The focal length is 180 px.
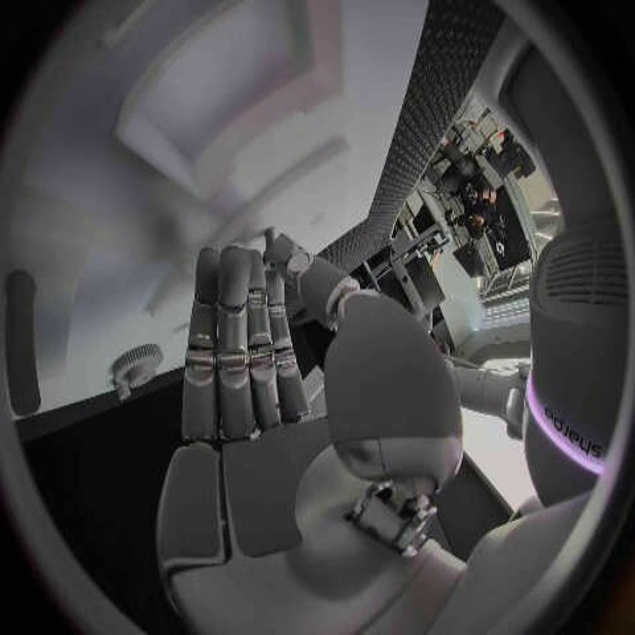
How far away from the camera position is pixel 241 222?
4.22 inches

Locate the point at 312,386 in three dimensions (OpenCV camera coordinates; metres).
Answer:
(0.000, 0.092, 0.278)

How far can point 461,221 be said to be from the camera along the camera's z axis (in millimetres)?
1841

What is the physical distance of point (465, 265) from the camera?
7.016 feet

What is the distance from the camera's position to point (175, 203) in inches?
2.49

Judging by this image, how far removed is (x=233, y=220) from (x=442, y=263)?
147.29 inches

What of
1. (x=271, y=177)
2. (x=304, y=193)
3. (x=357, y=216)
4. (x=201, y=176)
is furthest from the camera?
(x=357, y=216)

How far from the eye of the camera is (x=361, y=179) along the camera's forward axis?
0.148 meters

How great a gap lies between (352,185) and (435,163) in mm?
2707

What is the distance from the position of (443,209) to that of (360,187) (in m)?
2.849

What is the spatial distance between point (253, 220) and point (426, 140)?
20.3cm

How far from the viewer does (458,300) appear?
285.8 cm

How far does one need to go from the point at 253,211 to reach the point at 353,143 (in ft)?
0.261

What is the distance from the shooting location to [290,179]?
3.90 inches

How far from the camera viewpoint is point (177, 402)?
337 millimetres

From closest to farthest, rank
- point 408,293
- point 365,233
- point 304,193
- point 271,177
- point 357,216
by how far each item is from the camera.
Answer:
point 271,177, point 304,193, point 357,216, point 365,233, point 408,293

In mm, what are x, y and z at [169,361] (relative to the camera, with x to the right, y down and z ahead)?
(-216, 55, 214)

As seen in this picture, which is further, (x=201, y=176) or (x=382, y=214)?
(x=382, y=214)

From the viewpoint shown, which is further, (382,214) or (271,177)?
(382,214)

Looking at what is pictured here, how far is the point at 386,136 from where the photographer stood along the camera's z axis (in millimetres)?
108

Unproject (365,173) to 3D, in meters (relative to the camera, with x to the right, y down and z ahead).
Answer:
(0.050, -0.108, 0.143)

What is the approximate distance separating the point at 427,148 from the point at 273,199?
0.206 metres

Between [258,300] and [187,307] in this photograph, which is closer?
[258,300]
